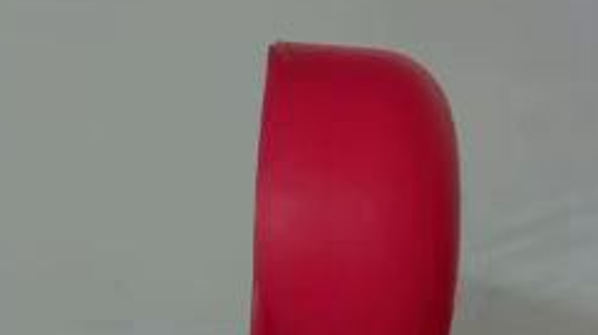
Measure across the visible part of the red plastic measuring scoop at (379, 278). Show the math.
Real size: about 2.5 cm
Endpoints: (254, 272), (455, 283)
Size in pixels = sqrt((455 - 254)^2 + (283 - 272)^2) = 201 px
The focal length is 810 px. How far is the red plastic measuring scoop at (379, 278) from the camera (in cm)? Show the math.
Distance from the camera = focal length * real size / size in pixels = 810 * 2.5 / 201 = 10.1 cm
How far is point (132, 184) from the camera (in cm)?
36.2
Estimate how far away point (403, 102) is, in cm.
10.0
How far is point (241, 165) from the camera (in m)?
0.36
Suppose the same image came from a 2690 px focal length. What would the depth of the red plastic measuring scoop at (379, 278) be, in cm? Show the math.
Distance from the camera = focal length * real size / size in pixels = 2690 * 2.5 / 201 = 33.5 cm
